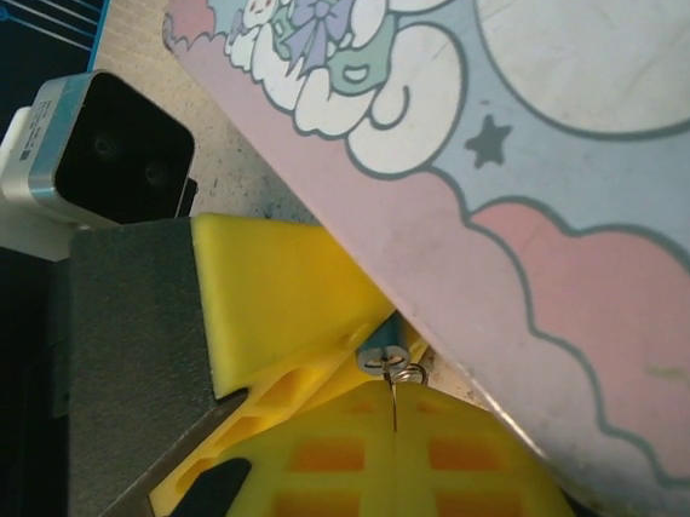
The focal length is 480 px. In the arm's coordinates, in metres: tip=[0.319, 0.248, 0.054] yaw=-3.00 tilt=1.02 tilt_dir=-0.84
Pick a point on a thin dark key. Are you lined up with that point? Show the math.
Thin dark key: pixel (392, 386)
Spot straight below the gripper: (396, 407)
Gap right in the image ~ 0.005 m
Gap up in the image ~ 0.003 m
Image right, in the arm's axes = (cos(yaw), sin(yaw)) = (cos(-3.00), sin(-3.00)) = (-0.990, -0.141)
Image up, in the arm's axes = (-sin(yaw), cos(yaw)) = (0.141, -0.990)
Move = gap right * image right + gap up * image up = 0.005 * (-0.990, -0.141) + 0.003 * (0.141, -0.990) = (-0.005, -0.004) m
Goal = tip + move = (0.319, 0.248) + (-0.005, -0.004) = (0.314, 0.244) m
Distance to move = sqrt((-0.005)**2 + (-0.004)**2) = 0.006 m
Lined up (within 0.02 m)? 0.006 < 0.02, so yes
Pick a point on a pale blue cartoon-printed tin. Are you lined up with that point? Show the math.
Pale blue cartoon-printed tin: pixel (581, 118)
Spot straight below the gripper: (396, 407)
Gap right in the image ~ 0.053 m
Gap up in the image ~ 0.029 m
Image right, in the arm's axes = (cos(yaw), sin(yaw)) = (cos(-3.00), sin(-3.00)) = (-0.990, -0.141)
Image up, in the arm's axes = (-sin(yaw), cos(yaw)) = (0.141, -0.990)
Move = gap right * image right + gap up * image up = 0.053 * (-0.990, -0.141) + 0.029 * (0.141, -0.990) = (-0.048, -0.036) m
Goal = tip + move = (0.319, 0.248) + (-0.048, -0.036) = (0.271, 0.212) m
Distance to move = sqrt((-0.048)**2 + (-0.036)**2) = 0.060 m
Lined up (within 0.02 m)? 0.060 >= 0.02, so no
